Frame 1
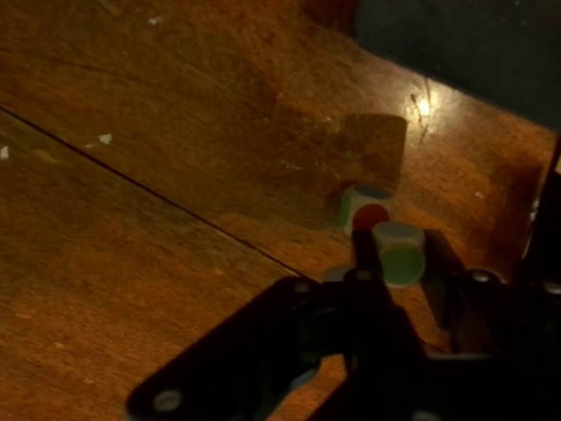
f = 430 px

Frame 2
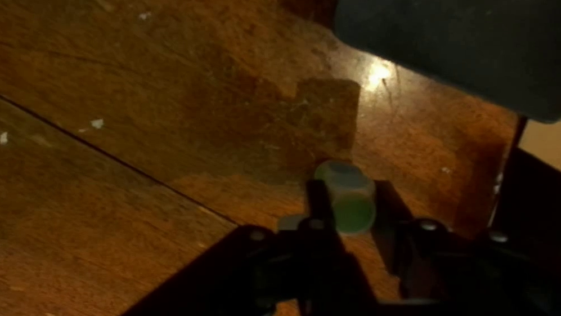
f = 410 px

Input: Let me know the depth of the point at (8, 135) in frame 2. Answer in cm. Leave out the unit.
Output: 17.2
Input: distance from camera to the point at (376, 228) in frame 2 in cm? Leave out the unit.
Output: 15.7
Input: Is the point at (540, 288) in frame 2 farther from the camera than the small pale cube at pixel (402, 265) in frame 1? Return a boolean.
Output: false
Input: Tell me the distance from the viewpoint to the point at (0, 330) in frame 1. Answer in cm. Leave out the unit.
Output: 21.7
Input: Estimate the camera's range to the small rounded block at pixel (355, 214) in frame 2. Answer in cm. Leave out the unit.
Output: 15.7
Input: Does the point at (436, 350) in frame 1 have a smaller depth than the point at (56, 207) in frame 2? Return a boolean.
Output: false
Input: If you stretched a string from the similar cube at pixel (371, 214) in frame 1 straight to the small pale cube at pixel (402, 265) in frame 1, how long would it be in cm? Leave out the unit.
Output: 3.1
